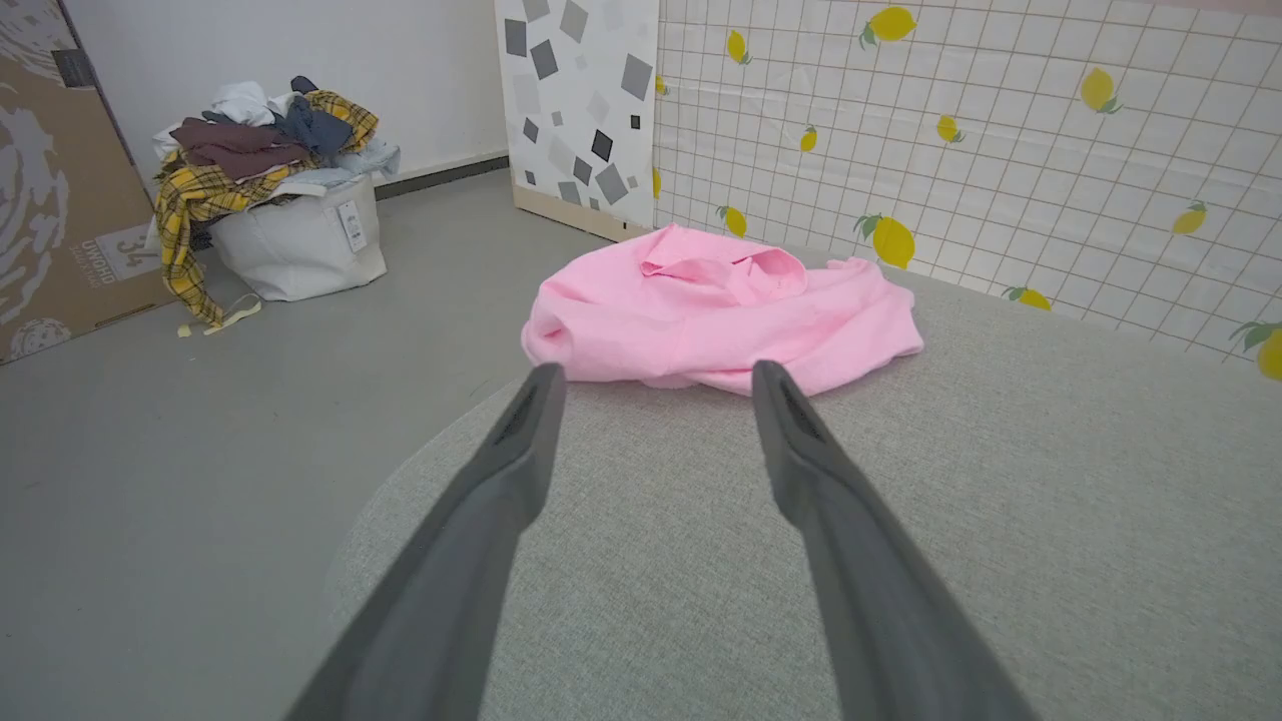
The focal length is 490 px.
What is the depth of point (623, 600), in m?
0.213
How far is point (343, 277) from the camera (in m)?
1.149
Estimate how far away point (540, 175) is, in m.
1.429
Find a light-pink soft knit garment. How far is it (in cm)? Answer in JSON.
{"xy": [692, 323], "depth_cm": 29.6}
